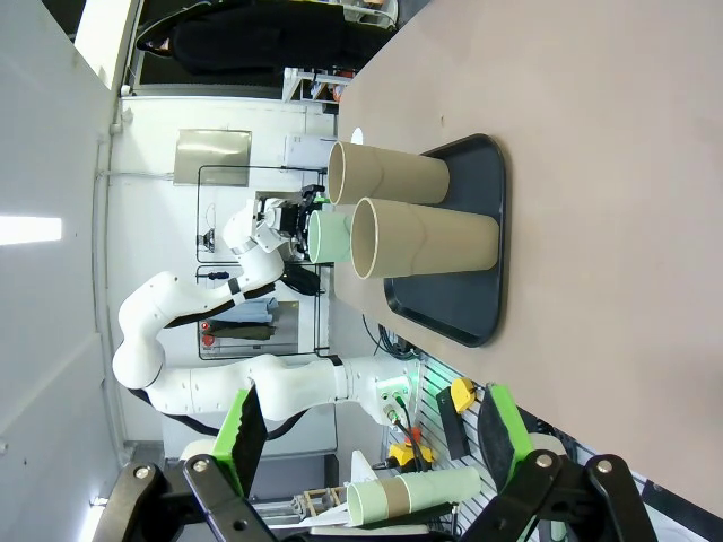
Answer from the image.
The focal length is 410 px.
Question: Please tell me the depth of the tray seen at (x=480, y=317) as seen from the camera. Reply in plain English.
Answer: It's 49 cm away.

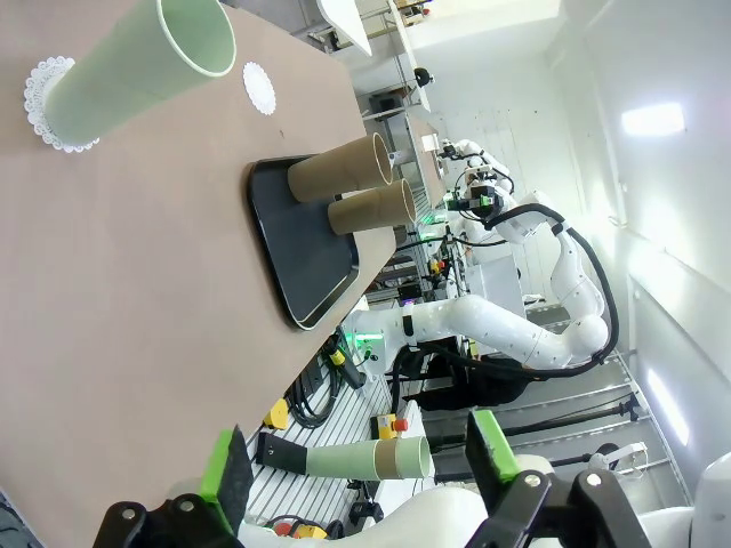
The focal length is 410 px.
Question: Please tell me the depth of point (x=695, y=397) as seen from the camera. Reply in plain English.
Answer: It's 270 cm away.

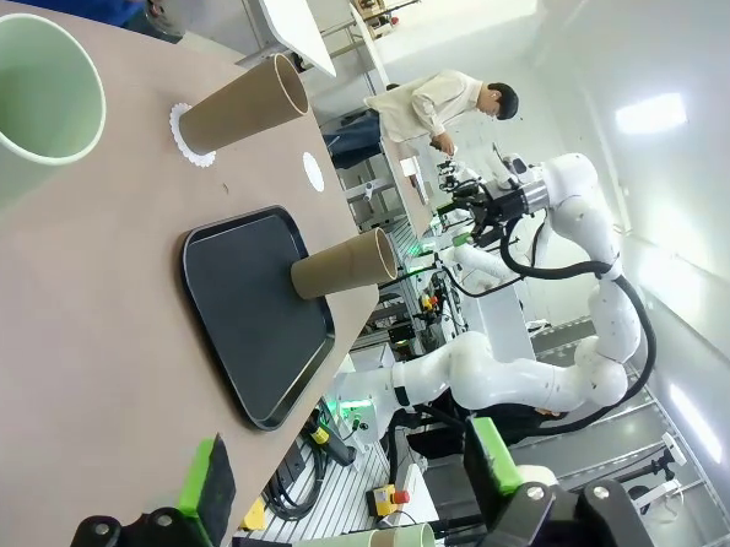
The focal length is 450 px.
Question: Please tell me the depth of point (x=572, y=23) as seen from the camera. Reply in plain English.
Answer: It's 340 cm away.

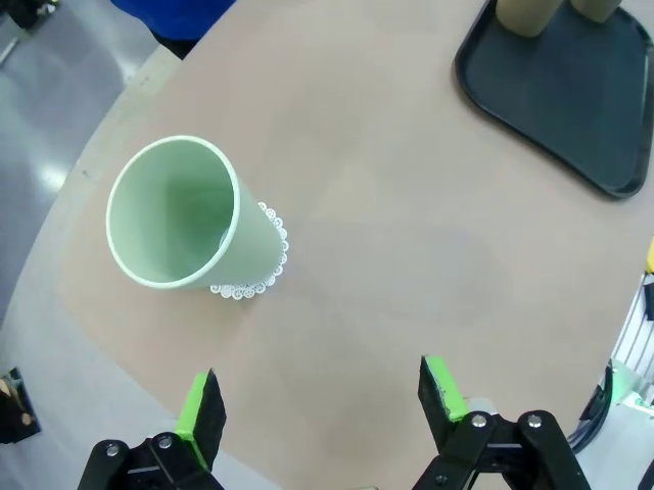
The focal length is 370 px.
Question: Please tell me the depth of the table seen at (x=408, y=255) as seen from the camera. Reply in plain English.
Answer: It's 33 cm away.

